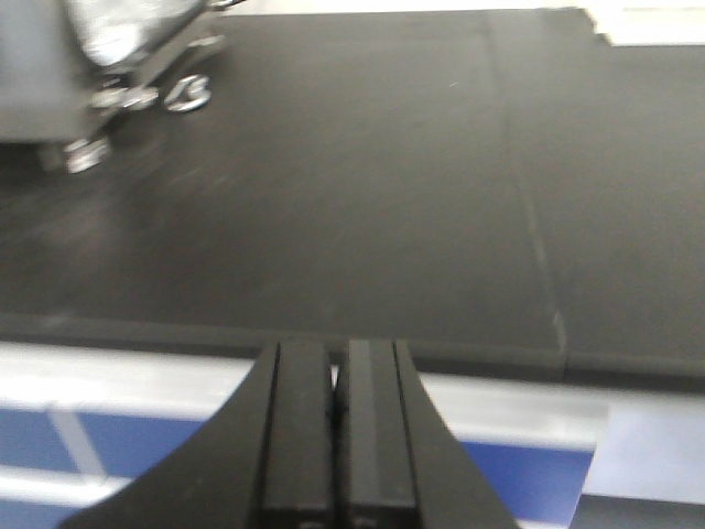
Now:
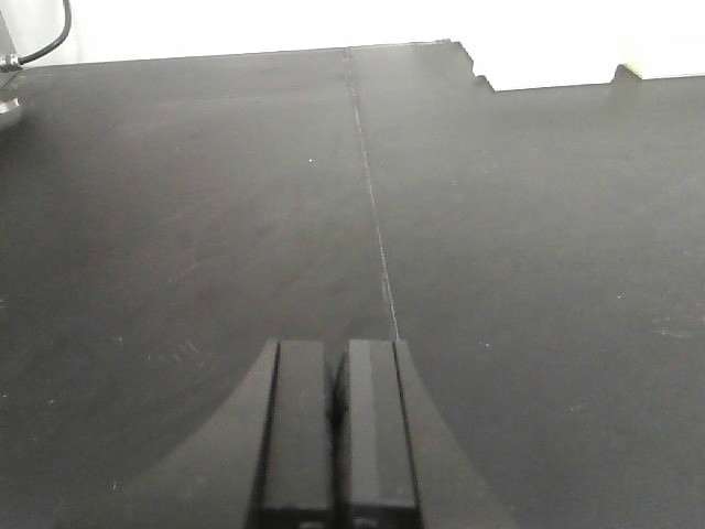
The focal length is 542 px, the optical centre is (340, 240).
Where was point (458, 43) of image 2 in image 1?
[582, 9]
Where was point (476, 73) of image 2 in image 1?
[597, 32]
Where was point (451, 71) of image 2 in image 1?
[574, 31]
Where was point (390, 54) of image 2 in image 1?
[520, 17]
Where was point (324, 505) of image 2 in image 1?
on the gripper
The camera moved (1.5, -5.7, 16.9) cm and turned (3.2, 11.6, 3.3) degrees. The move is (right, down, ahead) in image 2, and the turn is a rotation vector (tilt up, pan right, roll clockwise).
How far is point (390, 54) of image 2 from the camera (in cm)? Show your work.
In image 1: (520, 17)
Lens distortion: small
Corrected for the turn = (520, 17) rotated by (-3.2, -11.6, -3.3) degrees = (391, 54)
Shift in x = 391 − 390 = 1 px, too small to triangulate
Depth ≈ 74.9 cm
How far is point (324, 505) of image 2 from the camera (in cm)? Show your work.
In image 1: it moves with the camera, so can't triangulate
Depth ≈ 7.2 cm
